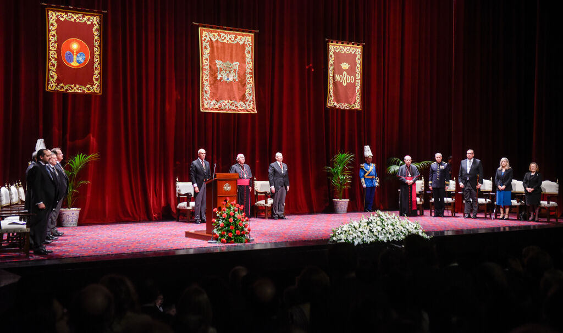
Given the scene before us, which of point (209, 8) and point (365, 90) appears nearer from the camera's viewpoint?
point (209, 8)

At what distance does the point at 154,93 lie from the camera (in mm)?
9766

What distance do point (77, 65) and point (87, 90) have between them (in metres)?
0.47

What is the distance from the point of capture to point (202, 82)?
970 centimetres

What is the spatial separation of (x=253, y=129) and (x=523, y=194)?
6.26m

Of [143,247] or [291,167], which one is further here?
[291,167]

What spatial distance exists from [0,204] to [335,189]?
7.30 meters

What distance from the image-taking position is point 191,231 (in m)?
7.14

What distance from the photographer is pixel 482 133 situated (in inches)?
505

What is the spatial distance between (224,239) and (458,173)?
24.6ft

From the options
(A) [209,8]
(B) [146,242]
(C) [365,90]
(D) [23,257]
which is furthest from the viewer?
(C) [365,90]

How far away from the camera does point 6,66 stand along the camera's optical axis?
8.41m

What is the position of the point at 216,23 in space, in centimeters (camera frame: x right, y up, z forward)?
(-143, 315, 1032)

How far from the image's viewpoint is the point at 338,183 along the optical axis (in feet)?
37.2

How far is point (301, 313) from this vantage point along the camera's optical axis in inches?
83.9

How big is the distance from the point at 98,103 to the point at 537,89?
10.1m

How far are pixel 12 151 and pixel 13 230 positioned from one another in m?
3.64

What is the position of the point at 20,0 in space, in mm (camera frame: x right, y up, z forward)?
(-4694, 2983, 8453)

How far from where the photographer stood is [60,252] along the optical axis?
5.66 meters

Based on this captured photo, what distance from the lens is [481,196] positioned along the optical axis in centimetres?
1212

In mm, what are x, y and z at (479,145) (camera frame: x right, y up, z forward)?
(5389, 561, 12773)

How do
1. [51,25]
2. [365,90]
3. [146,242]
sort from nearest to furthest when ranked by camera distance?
[146,242] < [51,25] < [365,90]

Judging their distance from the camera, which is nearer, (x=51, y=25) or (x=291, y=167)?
(x=51, y=25)
